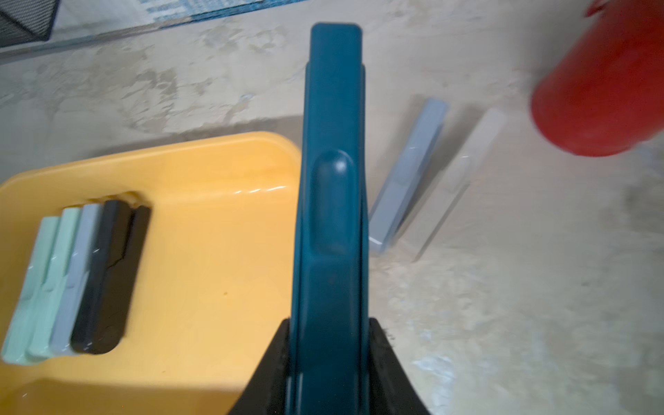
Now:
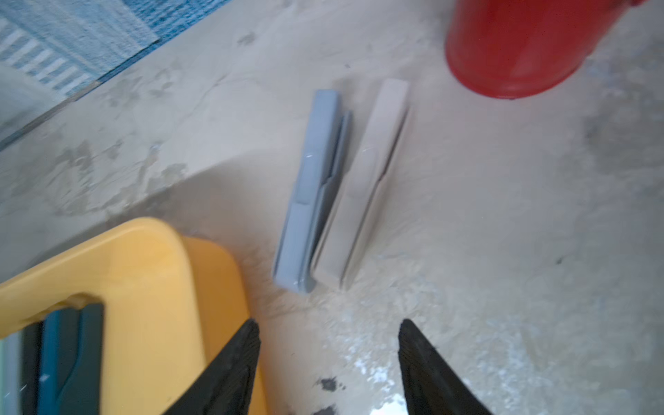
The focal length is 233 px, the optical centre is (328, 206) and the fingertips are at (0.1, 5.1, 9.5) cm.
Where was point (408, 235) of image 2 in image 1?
[471, 234]
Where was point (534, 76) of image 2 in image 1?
[597, 143]
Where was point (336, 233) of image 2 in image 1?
[424, 215]
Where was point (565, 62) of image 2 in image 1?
[622, 140]
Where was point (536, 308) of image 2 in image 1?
[560, 313]
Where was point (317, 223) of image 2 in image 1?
[408, 203]
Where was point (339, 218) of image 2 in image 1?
[429, 204]
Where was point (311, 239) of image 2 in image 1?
[400, 214]
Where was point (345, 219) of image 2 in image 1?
[434, 206]
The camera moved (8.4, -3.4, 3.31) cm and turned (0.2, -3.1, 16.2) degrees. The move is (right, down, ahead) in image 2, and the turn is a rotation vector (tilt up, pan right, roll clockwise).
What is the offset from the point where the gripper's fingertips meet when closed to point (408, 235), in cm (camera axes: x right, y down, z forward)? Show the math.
Match in image 1: (471, 234)
Lens distortion: small
Corrected for the turn = (471, 234) rotated by (-0.2, 3.1, -16.2) degrees = (491, 192)
Parallax in x = 491 − 408 = 83 px
Pixels from centre = 491 − 328 = 163 px
Depth = (focal length × move right − pixels from centre × move ahead) / parallax = (233 × 8.4 − 163 × 3.31) / 83 = (1957.2 − 539.53) / 83 = 1417.67 / 83 = 17.1 cm
Right of the camera = (x − centre x) × depth / focal length = (408 − 328) × 17.1 / 233 = 5.9 cm
Down from the camera = (y − centre y) × depth / focal length = (235 − 206) × 17.1 / 233 = 2.1 cm
Offset = (right, down, depth) − fingertips = (5.9, 2.1, 17.1) − (0.1, 5.1, 9.5) = (5.8, -3.0, 7.6) cm
Between the fingers? no
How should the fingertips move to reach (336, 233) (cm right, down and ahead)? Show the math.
Match in image 1: (424, 215)
Lens distortion: small
Corrected for the turn = (424, 215) rotated by (-0.2, 3.1, -16.2) degrees = (438, 186)
Parallax in x = 438 − 336 = 102 px
Pixels from centre = 438 − 328 = 110 px
Depth = (focal length × move right − pixels from centre × move ahead) / parallax = (233 × 8.4 − 110 × 3.31) / 102 = (1957.2 − 364.1) / 102 = 1593.1 / 102 = 15.6 cm
Right of the camera = (x − centre x) × depth / focal length = (336 − 328) × 15.6 / 233 = 0.5 cm
Down from the camera = (y − centre y) × depth / focal length = (233 − 206) × 15.6 / 233 = 1.8 cm
Offset = (right, down, depth) − fingertips = (0.5, 1.8, 15.6) − (0.1, 5.1, 9.5) = (0.4, -3.3, 6.1) cm
Between the fingers? no
